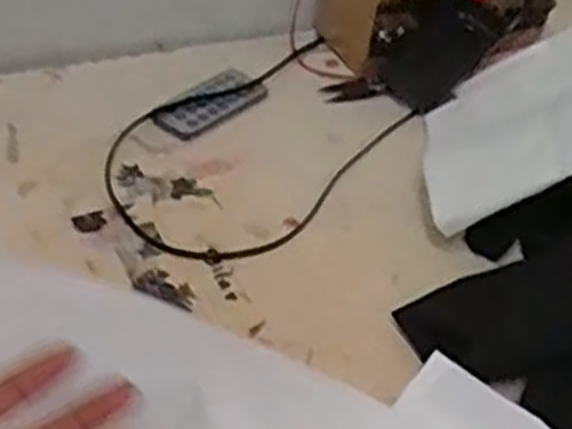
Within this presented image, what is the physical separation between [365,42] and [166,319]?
0.280 meters

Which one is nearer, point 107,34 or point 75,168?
point 75,168

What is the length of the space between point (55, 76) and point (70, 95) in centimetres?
2.1

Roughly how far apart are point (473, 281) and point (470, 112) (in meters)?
0.133

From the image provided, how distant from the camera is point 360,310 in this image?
1.743 feet

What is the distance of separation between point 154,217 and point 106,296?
0.083 meters

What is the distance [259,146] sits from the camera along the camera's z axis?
0.629 meters

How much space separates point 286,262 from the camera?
0.557 m

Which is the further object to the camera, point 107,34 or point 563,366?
point 107,34

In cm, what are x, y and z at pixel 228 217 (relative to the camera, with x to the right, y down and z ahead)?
(-3.4, 0.2, 57.6)

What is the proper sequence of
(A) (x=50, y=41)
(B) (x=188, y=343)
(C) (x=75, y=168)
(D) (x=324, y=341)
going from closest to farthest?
(B) (x=188, y=343) < (D) (x=324, y=341) < (C) (x=75, y=168) < (A) (x=50, y=41)

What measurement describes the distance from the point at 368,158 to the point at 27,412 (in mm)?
333

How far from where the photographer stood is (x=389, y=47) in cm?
69.4

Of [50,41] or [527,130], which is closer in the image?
[527,130]

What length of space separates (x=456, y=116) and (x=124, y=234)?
0.749 feet

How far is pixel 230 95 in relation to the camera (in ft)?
2.171

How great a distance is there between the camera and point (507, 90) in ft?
2.038

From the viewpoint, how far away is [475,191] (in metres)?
0.544

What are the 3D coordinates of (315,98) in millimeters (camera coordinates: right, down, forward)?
(21, -82, 670)

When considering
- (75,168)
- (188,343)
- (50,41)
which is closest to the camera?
(188,343)

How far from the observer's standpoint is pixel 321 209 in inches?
23.15

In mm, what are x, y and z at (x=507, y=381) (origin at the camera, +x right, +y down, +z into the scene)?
(116, 88, 494)

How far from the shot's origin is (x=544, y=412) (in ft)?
1.569
